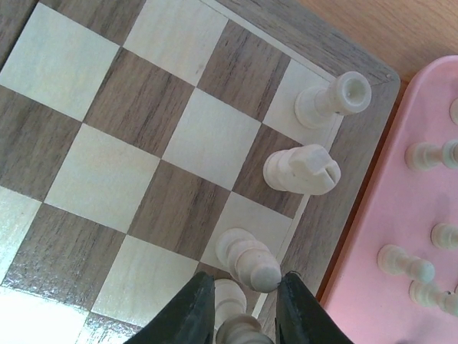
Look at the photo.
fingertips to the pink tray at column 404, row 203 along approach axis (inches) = 3
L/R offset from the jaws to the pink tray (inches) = right: 3
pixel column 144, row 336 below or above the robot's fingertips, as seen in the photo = below
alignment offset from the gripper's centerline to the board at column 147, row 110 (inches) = left: 1, up: 2
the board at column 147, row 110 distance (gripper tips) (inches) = 3
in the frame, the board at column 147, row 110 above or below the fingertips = above
